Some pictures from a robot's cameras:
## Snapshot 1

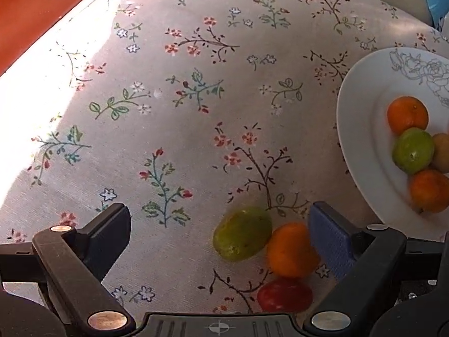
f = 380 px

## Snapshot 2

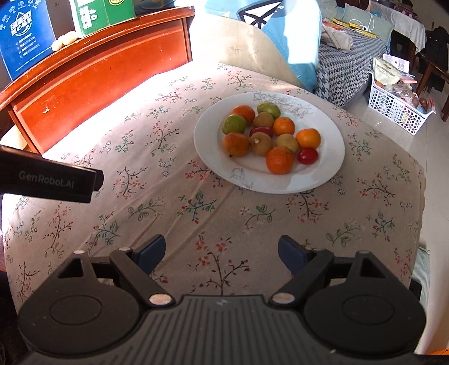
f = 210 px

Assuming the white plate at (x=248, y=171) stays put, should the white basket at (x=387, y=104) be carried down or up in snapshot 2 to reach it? down
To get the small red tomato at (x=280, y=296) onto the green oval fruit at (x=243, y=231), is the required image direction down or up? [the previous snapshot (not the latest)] up
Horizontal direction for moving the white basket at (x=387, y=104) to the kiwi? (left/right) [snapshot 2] left
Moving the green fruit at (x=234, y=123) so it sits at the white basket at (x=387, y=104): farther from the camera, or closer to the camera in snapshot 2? farther
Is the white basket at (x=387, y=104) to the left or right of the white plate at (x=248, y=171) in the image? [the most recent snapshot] right
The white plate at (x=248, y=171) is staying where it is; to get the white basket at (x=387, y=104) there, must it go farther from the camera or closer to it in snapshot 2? closer
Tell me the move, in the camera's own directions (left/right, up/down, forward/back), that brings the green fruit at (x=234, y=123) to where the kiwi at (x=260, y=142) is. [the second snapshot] right by 29 millimetres, down by 28 millimetres, back by 20 millimetres
